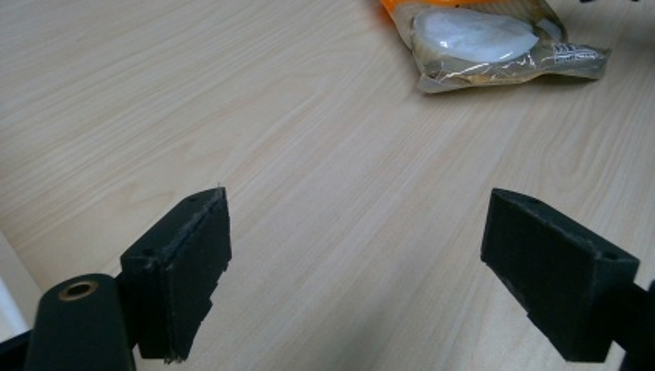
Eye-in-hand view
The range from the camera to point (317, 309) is 0.146 m.
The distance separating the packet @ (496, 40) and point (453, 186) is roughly 0.121 m.
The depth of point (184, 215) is 0.080 m.
